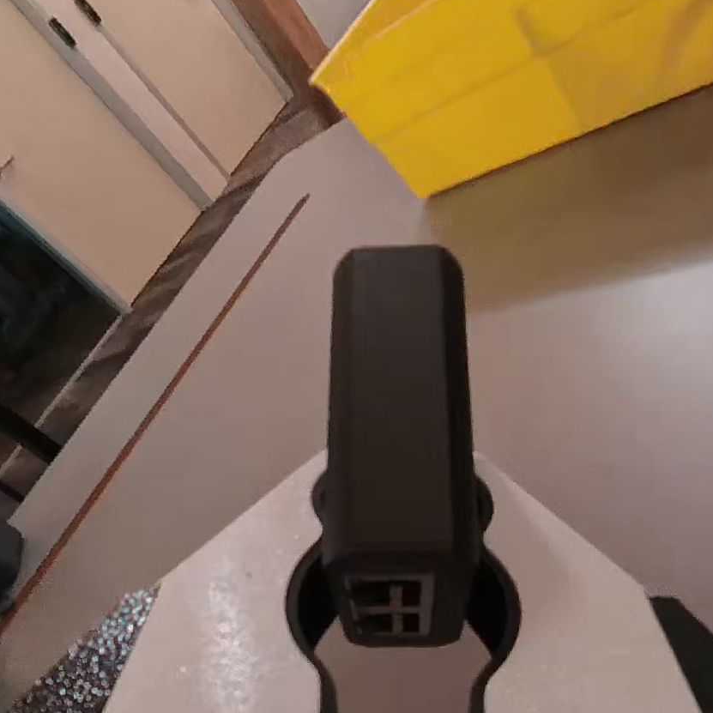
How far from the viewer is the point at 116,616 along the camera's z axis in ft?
0.284

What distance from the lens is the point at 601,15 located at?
38.0 cm

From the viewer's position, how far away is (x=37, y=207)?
421.3cm

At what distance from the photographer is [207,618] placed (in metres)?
0.086

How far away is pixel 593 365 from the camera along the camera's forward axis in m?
0.280

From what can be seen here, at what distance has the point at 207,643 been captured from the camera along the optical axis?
81 millimetres

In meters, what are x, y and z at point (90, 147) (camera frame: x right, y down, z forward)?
(-1.513, -1.088, 4.517)

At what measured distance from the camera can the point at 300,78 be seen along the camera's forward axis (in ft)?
12.797

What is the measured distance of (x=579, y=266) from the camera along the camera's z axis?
0.340m

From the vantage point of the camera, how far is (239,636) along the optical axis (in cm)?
8.2
